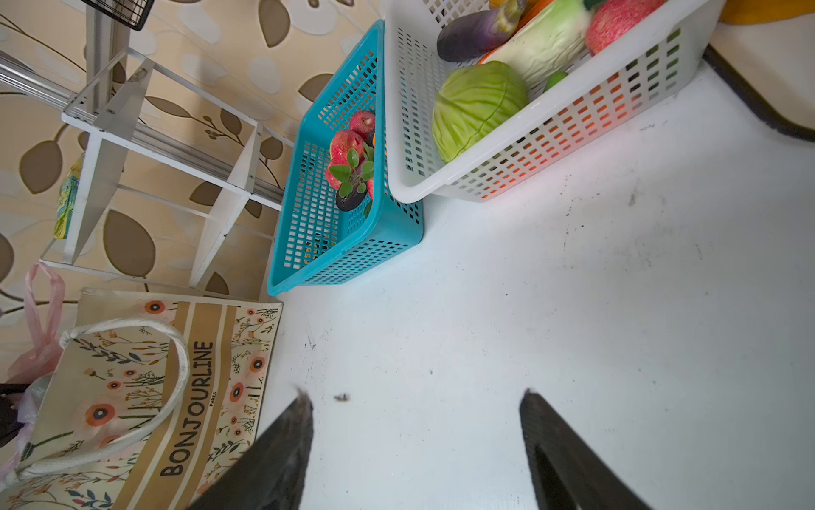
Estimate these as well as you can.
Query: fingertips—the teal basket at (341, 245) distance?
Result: The teal basket at (341, 245) is 0.228 m away.
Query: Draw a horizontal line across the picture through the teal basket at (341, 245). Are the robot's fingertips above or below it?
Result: In the picture, the robot's fingertips are below the teal basket at (341, 245).
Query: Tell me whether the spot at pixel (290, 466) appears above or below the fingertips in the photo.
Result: In the photo, the spot at pixel (290, 466) is below the fingertips.
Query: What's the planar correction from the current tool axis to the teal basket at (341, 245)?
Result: Go 0.078 m to the left and 0.046 m down.
